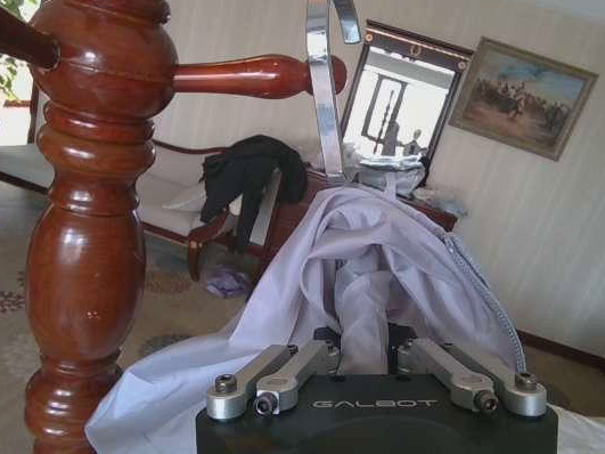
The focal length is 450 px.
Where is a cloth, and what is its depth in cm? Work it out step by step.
Position in the image: (239, 170)
Opposite edges: (206, 221), (287, 147)
Size in pixels = √((287 − 206)² + (221 − 147)²) = 110 px
Real size ≈ 69.2 cm
Distance = focal length × real size / size in pixels = 450 × 69.2 / 110 = 283.1 cm
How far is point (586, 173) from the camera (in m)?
3.190
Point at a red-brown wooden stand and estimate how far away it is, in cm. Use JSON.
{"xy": [100, 50], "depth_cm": 26.4}
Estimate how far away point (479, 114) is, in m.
3.173
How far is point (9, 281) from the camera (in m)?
2.345
